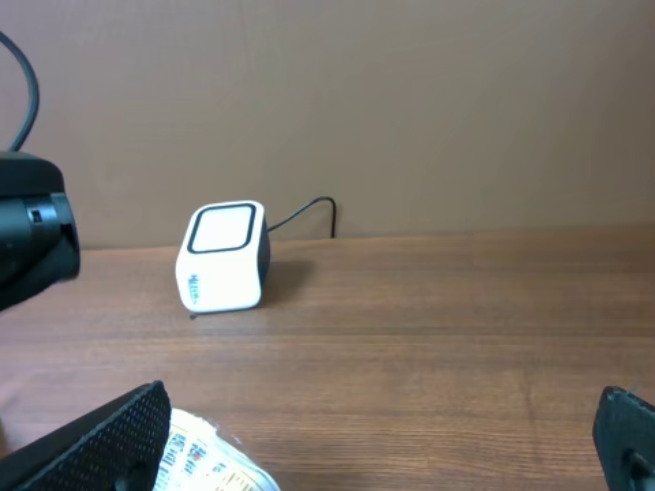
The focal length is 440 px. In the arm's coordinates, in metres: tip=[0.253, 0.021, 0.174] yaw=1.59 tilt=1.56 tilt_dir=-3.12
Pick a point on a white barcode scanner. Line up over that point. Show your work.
White barcode scanner: pixel (224, 259)
Spot straight below the gripper: below the image
Error right in the image: about -0.180 m
Error up in the image: about 0.348 m
Image right, in the arm's axes = (cos(yaw), sin(yaw)) = (cos(1.59), sin(1.59)) = (-0.019, 1.000)
Image up, in the arm's axes = (-sin(yaw), cos(yaw)) = (-1.000, -0.019)
Move = error right * image right + error up * image up = -0.180 * (-0.019, 1.000) + 0.348 * (-1.000, -0.019) = (-0.345, -0.187) m
Target = tip + move = (0.253, 0.021) + (-0.345, -0.187) = (-0.092, -0.166) m
Distance to move = sqrt((-0.345)^2 + (-0.187)^2) = 0.392 m
Already lined up (within 0.02 m)? 0.392 >= 0.02, so no
